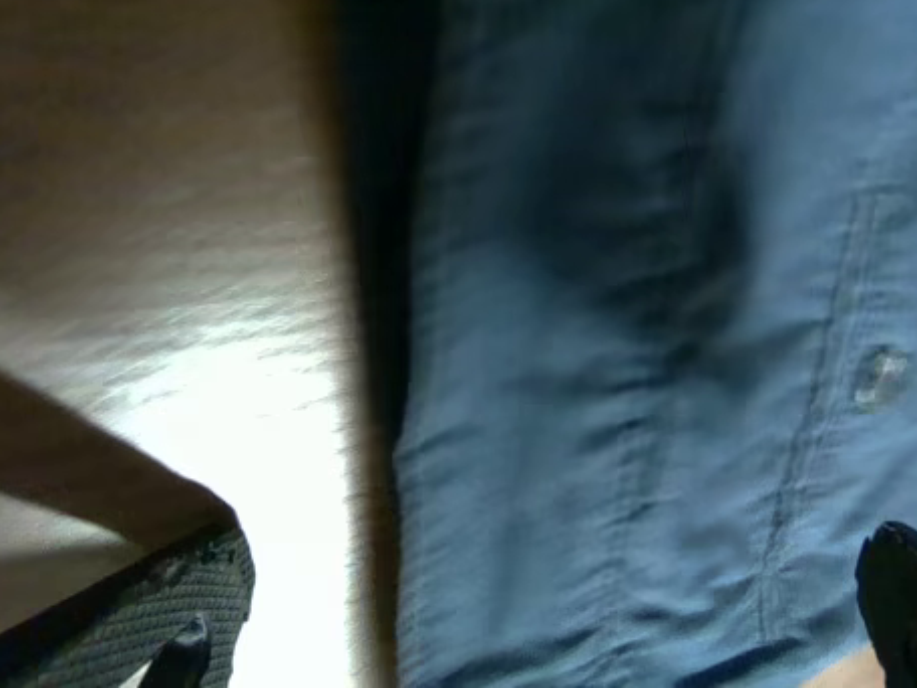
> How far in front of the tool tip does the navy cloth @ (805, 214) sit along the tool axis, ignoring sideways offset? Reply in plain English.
7.2 cm.
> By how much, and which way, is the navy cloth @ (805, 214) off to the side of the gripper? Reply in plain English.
That's 5.6 cm to the right.
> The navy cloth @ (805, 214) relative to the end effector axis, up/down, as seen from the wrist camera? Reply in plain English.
Shift 3.1 cm up to line up.
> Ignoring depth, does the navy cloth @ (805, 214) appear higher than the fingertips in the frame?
Yes.
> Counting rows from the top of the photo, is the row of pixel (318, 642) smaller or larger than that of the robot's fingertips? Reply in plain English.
The row number is larger for pixel (318, 642).
